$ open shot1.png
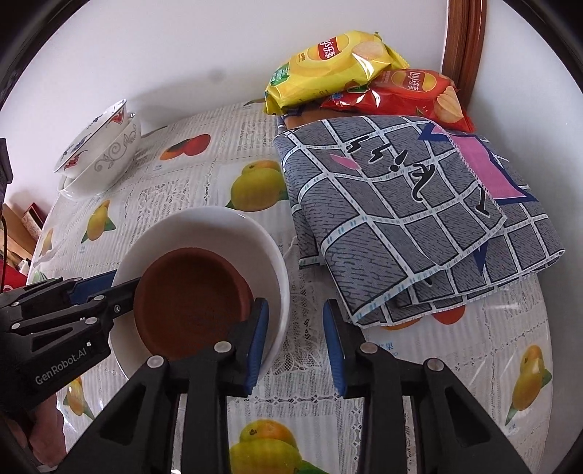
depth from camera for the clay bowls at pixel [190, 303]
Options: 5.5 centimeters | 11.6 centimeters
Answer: 11.6 centimeters
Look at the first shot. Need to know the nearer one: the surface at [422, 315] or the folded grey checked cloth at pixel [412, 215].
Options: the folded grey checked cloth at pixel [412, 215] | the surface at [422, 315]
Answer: the surface at [422, 315]
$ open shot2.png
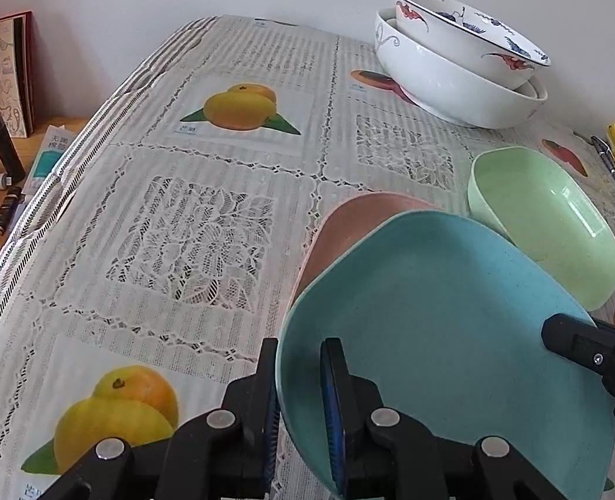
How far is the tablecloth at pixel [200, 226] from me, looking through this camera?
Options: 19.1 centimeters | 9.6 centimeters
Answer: 19.1 centimeters
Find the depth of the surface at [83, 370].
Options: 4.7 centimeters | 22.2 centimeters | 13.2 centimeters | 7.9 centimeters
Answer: 13.2 centimeters
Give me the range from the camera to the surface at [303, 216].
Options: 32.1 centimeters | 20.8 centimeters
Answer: 20.8 centimeters
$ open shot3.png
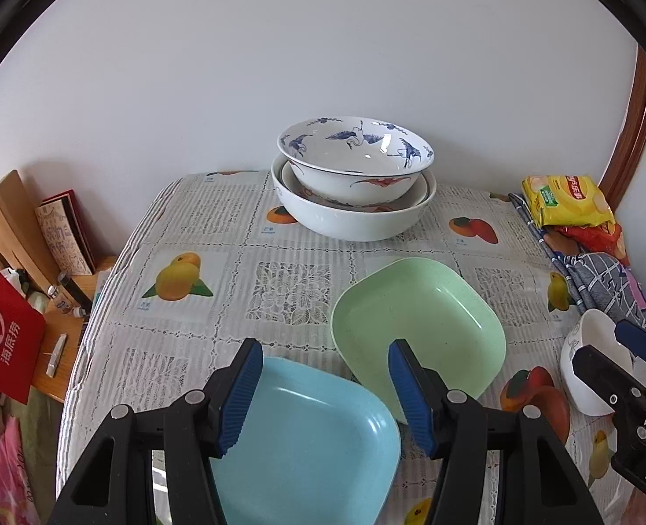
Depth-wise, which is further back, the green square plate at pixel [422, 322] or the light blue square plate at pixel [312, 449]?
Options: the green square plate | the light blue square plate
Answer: the green square plate
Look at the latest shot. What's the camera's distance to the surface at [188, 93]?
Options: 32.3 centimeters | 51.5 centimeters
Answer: 32.3 centimeters
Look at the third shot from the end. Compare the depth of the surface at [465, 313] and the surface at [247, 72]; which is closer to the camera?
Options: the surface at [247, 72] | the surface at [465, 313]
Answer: the surface at [465, 313]
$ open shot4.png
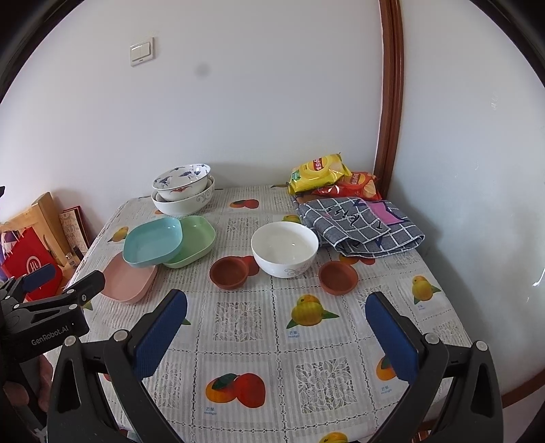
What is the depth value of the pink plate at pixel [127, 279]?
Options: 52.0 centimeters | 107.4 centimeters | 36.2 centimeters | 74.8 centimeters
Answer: 36.2 centimeters
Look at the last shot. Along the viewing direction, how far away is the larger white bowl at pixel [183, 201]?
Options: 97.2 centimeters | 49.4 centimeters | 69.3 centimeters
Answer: 49.4 centimeters
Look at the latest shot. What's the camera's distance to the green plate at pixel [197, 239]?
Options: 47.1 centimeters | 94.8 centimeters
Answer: 47.1 centimeters
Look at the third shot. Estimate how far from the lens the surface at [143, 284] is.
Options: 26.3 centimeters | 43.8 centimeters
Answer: 26.3 centimeters
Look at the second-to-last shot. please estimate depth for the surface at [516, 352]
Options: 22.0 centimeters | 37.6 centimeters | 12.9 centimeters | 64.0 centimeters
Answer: 22.0 centimeters
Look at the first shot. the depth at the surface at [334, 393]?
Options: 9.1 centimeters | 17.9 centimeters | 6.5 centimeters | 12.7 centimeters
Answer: 12.7 centimeters
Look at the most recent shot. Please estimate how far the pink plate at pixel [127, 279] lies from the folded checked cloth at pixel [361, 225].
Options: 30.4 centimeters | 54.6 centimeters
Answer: 54.6 centimeters
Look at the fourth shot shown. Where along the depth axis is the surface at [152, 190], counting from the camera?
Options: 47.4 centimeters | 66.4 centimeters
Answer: 66.4 centimeters
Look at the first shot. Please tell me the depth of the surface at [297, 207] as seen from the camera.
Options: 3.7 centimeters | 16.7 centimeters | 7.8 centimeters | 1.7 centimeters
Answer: 16.7 centimeters
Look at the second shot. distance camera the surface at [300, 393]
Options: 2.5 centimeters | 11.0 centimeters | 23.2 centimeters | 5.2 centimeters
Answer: 11.0 centimeters
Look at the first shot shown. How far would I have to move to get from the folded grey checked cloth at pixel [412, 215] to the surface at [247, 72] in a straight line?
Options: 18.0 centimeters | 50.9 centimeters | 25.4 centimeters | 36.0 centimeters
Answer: 36.0 centimeters
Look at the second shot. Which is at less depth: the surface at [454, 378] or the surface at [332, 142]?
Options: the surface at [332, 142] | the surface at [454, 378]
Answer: the surface at [454, 378]
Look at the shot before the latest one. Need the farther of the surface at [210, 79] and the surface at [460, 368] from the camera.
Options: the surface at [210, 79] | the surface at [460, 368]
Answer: the surface at [210, 79]
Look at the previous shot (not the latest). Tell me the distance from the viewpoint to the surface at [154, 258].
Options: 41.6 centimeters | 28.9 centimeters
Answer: 28.9 centimeters
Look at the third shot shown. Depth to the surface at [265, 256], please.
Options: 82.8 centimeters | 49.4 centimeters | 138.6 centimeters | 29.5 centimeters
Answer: 29.5 centimeters
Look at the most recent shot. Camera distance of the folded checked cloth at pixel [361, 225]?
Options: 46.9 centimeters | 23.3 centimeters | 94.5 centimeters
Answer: 46.9 centimeters
